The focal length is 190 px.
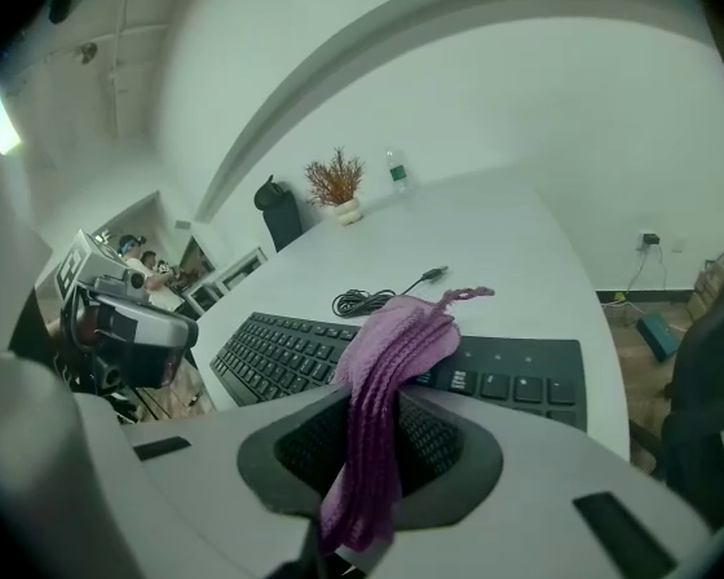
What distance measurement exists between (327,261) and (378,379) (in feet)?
1.24

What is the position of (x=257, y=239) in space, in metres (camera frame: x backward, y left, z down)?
(-1.801, 1.035, -0.492)

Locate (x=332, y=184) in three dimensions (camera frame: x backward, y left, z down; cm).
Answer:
(-63.3, 10.4, -36.7)

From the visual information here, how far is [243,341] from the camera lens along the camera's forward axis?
277mm

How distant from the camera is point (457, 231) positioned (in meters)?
0.30

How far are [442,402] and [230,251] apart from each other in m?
2.90

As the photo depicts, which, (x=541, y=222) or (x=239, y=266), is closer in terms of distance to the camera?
(x=541, y=222)

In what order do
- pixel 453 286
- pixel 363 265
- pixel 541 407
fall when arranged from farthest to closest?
pixel 363 265
pixel 453 286
pixel 541 407

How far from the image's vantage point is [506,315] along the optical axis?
0.463 feet

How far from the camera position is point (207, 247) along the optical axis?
2508 mm

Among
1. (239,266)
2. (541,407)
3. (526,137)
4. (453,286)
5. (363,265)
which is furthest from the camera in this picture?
(239,266)

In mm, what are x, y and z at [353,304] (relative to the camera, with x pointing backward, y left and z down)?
(-241, 11, 18)

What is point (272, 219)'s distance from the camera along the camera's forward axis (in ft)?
4.21

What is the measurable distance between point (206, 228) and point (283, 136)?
2.09m

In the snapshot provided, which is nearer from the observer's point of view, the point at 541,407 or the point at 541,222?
the point at 541,407

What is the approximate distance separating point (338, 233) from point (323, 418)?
0.63 meters

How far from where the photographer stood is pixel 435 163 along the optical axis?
28.47 inches

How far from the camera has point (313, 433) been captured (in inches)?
2.64

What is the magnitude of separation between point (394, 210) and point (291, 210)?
83.9 centimetres

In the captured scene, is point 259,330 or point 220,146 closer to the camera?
point 259,330

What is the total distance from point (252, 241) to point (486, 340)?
7.208ft

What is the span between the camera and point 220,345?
0.33 metres

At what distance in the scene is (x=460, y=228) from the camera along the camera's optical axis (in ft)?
1.01
